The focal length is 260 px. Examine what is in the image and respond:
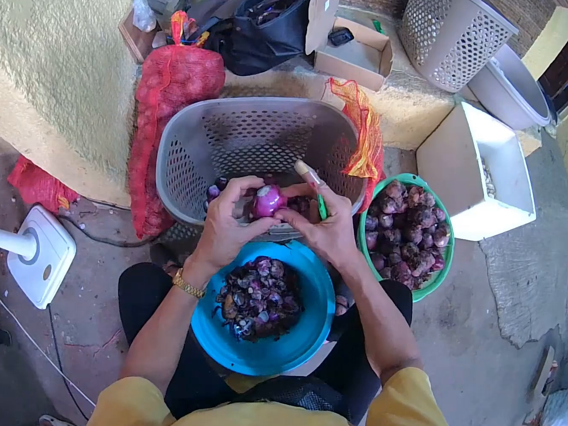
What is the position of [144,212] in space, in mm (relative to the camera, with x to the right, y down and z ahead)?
(-404, -1, 684)

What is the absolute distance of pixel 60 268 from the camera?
0.727 m

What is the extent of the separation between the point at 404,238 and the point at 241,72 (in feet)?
2.070

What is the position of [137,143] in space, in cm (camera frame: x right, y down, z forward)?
(-39.6, -19.1, 61.5)

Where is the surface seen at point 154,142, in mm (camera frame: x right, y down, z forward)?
(-331, -183, 601)

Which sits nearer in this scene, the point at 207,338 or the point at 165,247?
the point at 207,338

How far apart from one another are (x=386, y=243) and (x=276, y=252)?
32.7 cm

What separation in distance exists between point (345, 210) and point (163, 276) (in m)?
0.335

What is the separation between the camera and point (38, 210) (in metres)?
0.766

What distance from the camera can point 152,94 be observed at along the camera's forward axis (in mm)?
545

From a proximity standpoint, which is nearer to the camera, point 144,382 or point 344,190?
point 144,382

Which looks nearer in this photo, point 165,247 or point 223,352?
point 223,352

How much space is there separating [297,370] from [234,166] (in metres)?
0.660

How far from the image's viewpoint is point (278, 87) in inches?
28.54

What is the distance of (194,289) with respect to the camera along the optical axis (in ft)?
1.087

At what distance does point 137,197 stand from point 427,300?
1.115 meters

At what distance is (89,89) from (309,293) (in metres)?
0.828

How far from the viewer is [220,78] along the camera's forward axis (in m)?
0.618

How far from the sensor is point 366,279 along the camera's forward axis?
35.9 centimetres

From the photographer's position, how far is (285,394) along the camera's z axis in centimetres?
36.1

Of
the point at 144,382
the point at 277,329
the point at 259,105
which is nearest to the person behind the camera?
the point at 144,382

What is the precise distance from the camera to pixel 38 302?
0.650 metres

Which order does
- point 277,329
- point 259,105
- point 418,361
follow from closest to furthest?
1. point 418,361
2. point 259,105
3. point 277,329
